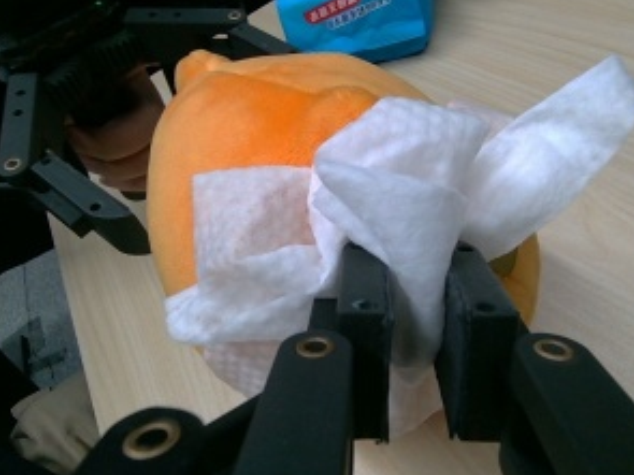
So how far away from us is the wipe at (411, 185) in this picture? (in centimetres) 8.2 cm
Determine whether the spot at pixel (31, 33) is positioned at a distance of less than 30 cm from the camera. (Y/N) Y
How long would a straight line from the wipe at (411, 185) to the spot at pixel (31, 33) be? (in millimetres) 174 mm
